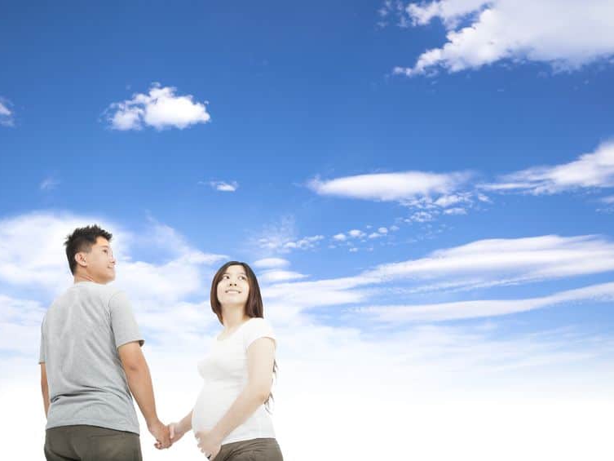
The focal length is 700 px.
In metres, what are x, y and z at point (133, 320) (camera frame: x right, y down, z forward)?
(-1.18, 0.61, 4.77)

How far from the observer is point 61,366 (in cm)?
473

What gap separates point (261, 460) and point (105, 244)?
2073 millimetres

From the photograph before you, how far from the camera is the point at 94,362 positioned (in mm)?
4641

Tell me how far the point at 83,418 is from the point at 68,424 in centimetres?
12

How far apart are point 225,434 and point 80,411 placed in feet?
3.14

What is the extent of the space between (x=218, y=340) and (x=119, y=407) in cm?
79

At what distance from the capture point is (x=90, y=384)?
4578mm

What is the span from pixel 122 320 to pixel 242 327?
0.82 meters

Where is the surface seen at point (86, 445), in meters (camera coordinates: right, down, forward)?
(-1.40, 1.36, 4.44)

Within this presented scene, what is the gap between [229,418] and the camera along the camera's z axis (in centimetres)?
439

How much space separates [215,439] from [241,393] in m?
0.37

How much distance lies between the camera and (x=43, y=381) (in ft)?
17.7

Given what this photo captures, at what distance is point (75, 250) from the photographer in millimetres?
5238

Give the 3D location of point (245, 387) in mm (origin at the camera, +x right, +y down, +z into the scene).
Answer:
(-383, 985, 4379)

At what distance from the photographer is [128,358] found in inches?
184

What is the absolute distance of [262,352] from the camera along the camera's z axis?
4.44m

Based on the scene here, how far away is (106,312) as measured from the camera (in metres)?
4.79
